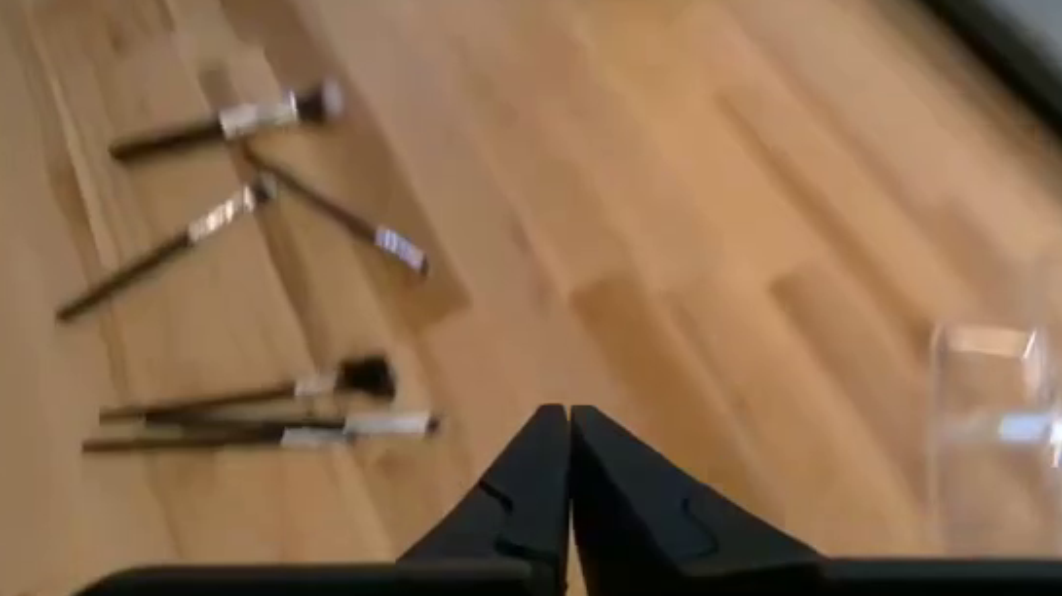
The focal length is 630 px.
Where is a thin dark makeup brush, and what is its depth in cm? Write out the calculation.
Location: (256, 193)
Opposite edges: (61, 320), (273, 182)
Size in the image = √((273 - 61)² + (320 - 182)²) = 253 px
Actual size ≈ 13.7 cm
Depth = focal length × actual size / size in the image = 630 × 13.7 / 253 = 34.1 cm
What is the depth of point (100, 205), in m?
0.37
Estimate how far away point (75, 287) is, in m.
0.35
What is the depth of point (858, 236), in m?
0.33
